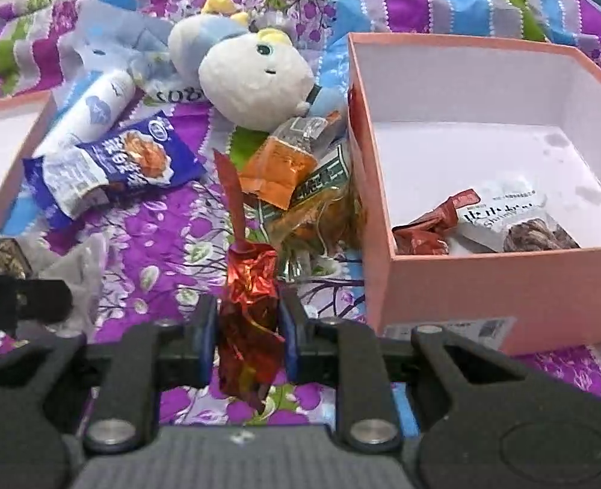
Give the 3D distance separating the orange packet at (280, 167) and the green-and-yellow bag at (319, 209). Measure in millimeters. 77 millimeters
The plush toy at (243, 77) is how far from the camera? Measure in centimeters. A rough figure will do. 44 centimeters
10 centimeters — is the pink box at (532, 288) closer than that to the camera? nope
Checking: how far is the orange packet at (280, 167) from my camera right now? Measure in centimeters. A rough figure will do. 41 centimeters
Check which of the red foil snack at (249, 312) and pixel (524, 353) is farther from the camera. pixel (524, 353)
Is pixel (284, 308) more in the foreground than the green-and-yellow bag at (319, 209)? yep
